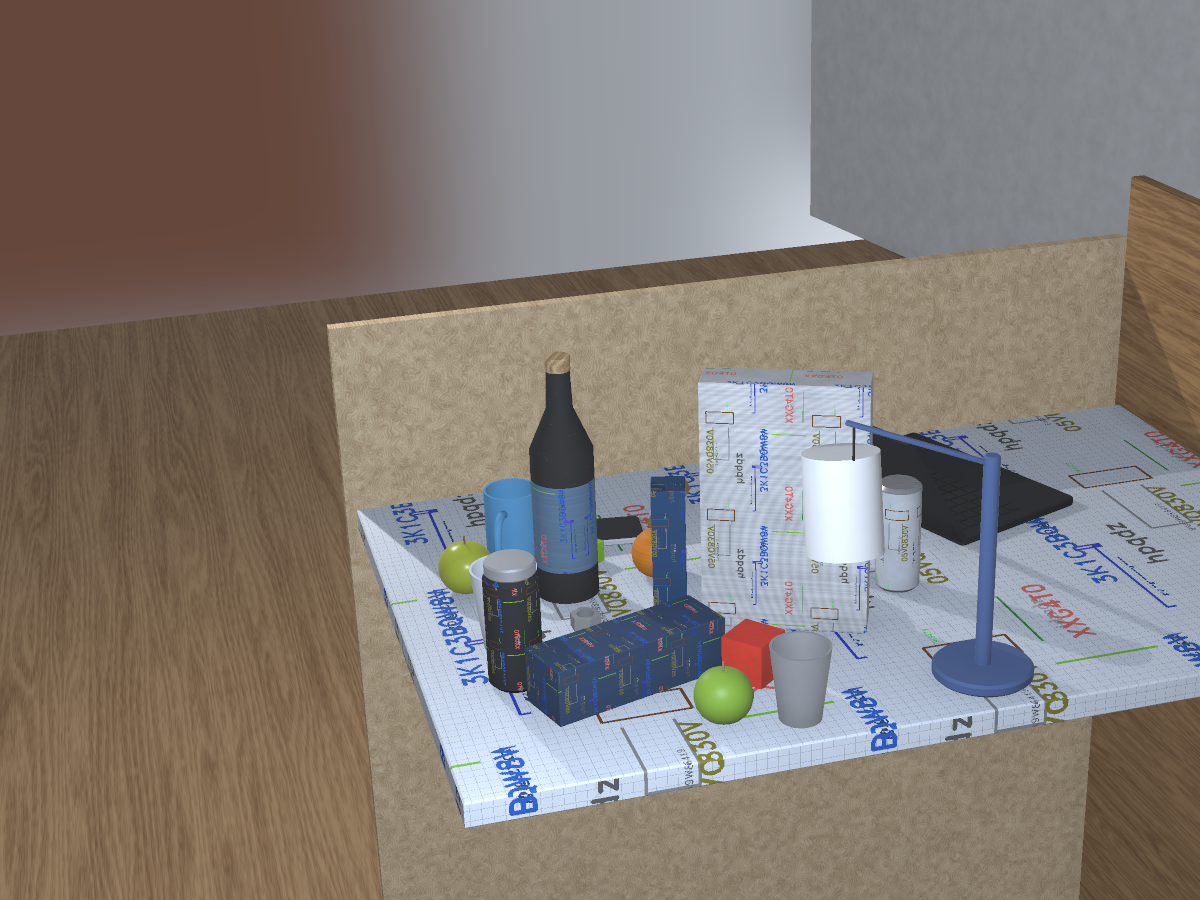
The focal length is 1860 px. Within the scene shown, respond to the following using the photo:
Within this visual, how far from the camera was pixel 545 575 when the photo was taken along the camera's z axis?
7.287 ft

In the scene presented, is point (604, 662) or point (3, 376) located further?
point (3, 376)

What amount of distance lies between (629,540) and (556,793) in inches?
22.41

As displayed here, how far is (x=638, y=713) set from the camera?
1.981 meters

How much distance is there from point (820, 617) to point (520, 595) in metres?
0.370

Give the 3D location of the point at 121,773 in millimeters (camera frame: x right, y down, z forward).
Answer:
(-951, 643, 3696)

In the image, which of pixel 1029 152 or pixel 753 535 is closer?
pixel 753 535

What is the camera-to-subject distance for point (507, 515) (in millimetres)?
2273

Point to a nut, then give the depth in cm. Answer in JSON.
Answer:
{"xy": [584, 618], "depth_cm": 215.2}

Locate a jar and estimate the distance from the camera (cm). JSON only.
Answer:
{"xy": [510, 616], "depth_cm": 198.9}

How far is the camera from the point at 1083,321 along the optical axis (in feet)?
9.011

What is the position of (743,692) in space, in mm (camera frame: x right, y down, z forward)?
(149, 251, 1928)

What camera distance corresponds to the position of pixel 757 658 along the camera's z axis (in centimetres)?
200.7

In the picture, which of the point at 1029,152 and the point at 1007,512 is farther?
the point at 1029,152

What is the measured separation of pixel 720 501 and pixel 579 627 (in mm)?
224

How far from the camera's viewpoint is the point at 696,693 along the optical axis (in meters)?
1.941

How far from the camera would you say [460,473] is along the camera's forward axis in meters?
2.575

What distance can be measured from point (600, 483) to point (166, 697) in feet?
5.766

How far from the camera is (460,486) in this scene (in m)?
2.582
